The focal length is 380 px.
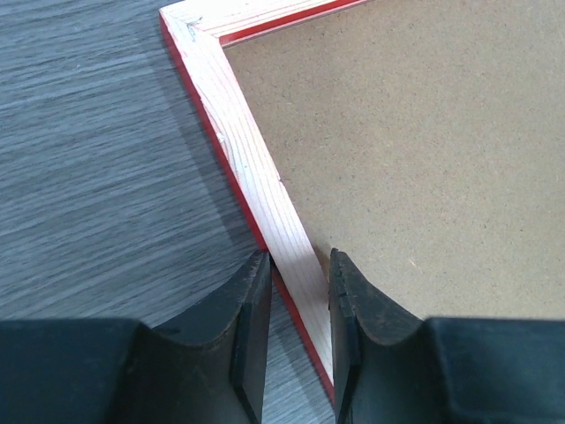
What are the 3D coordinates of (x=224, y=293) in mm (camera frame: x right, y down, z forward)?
(-15, 21, 100)

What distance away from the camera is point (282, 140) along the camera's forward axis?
0.508 ft

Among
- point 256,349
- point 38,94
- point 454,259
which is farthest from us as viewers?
point 454,259

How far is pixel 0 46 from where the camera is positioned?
0.444 ft

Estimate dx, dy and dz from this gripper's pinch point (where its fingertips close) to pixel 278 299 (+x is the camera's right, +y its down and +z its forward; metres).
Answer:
(-0.008, 0.017, 0.005)

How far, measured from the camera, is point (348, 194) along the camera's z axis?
161 mm

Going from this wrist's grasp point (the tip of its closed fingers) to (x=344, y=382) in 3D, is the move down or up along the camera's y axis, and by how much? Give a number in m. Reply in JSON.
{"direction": "down", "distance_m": 0.019}

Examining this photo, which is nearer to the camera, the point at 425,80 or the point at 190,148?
the point at 190,148

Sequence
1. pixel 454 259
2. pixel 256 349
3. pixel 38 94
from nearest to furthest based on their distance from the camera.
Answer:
pixel 256 349
pixel 38 94
pixel 454 259

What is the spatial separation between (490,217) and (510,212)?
1.2cm

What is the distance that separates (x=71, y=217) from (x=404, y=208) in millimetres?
132

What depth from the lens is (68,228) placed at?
138 millimetres

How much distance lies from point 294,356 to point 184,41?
129 millimetres

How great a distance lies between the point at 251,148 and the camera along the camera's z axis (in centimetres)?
14.8

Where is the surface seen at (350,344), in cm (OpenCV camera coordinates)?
(1.4, 2.7, 7.6)

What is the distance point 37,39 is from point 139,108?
0.132 ft

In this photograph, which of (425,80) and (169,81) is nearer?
(169,81)

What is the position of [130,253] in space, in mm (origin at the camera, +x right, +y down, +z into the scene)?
(-56, 15, 143)

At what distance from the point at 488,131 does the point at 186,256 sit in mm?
149

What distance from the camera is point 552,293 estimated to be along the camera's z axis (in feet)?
0.60

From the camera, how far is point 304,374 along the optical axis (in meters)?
0.16

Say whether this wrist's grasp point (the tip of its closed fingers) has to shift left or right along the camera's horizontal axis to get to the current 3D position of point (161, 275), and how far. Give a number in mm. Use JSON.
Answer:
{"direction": "left", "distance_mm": 51}

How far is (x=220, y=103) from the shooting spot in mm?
146

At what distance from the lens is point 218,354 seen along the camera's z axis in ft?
0.20

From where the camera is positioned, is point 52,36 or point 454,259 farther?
point 454,259

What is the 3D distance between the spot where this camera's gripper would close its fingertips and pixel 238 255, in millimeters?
24

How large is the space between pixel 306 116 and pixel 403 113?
0.04 m
